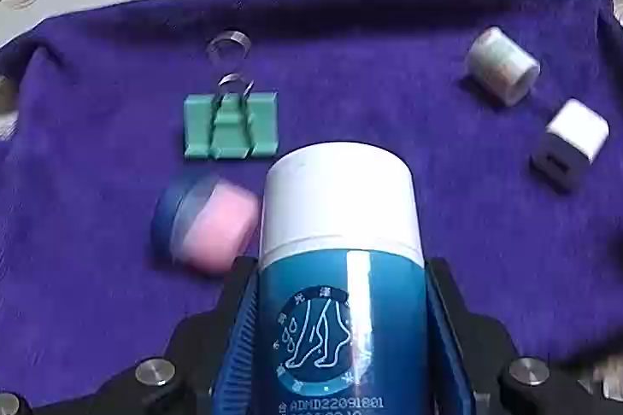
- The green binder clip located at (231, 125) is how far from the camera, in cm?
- about 23.0 cm
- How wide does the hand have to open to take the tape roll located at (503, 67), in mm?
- about 39 mm
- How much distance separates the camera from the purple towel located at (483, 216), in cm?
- about 22.5 cm
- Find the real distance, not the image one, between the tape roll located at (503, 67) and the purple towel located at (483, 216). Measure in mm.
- about 80 mm
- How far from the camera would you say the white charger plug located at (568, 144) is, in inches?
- about 8.9 in
